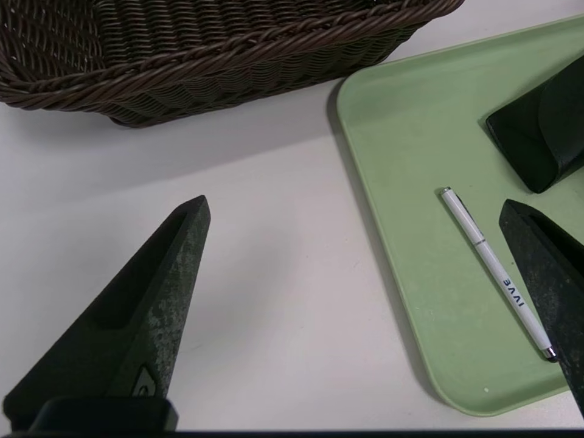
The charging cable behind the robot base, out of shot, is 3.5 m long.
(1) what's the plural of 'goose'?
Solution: The plural of 'goose' is 'geese'.
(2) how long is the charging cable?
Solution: 3.5 m
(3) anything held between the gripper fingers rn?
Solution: nothing, fingers are open
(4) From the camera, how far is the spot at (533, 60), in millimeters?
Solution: It's about 320 mm away.
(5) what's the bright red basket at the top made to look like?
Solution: The basket is dark brown, not bright red, and it has a woven wicker look.
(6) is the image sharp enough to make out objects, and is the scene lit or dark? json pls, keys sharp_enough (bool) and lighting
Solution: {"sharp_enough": true, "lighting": "lit"}
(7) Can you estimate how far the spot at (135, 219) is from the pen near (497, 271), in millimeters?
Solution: My estimate is 269 mm.
